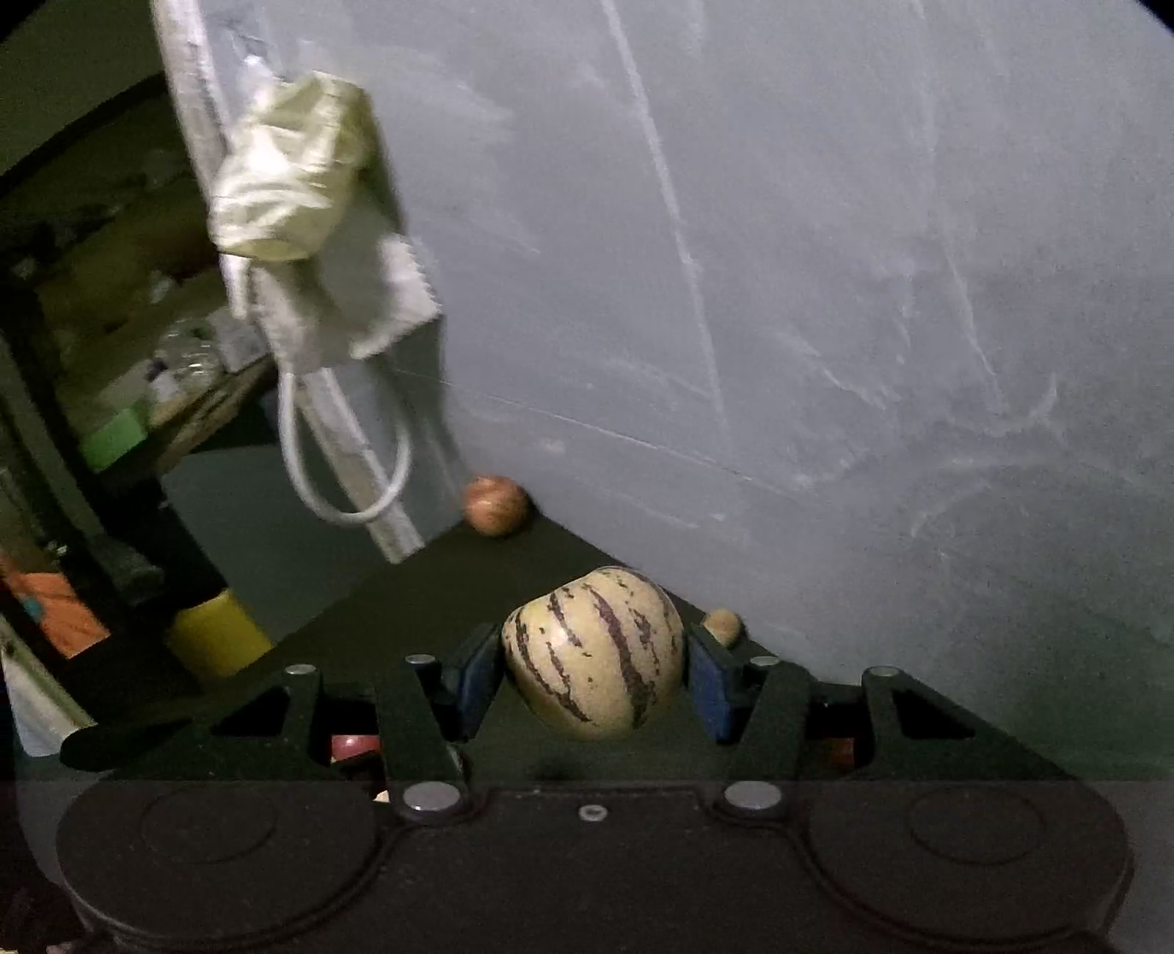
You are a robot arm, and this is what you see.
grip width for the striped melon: 4.4 cm
